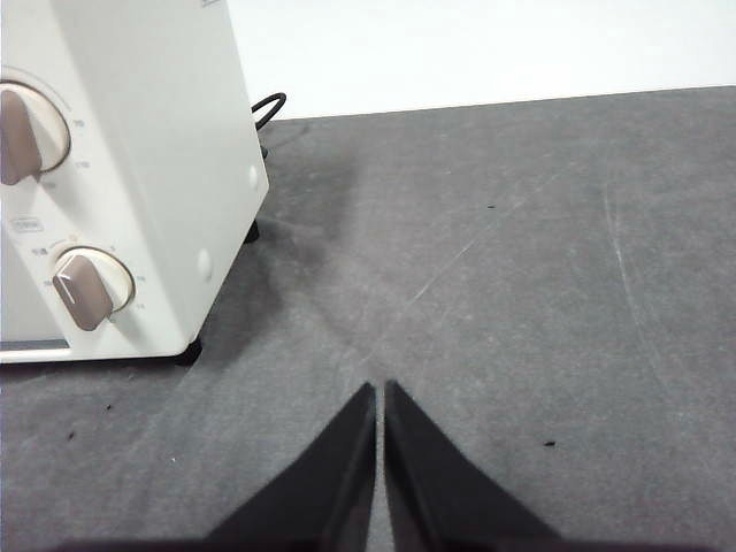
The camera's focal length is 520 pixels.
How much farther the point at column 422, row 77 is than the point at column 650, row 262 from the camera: 0.299 m.
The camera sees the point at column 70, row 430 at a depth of 0.274 m.
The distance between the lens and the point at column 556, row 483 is 0.225 m.
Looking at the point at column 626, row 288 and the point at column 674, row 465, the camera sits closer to the point at column 674, row 465.
